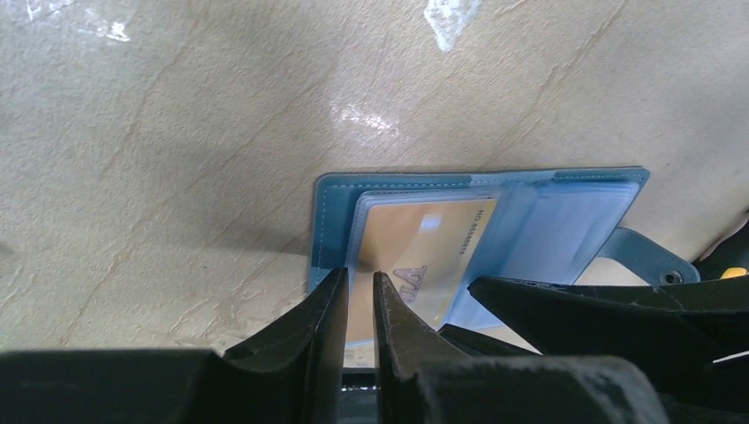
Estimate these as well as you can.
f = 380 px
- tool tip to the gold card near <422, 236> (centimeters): 3.0
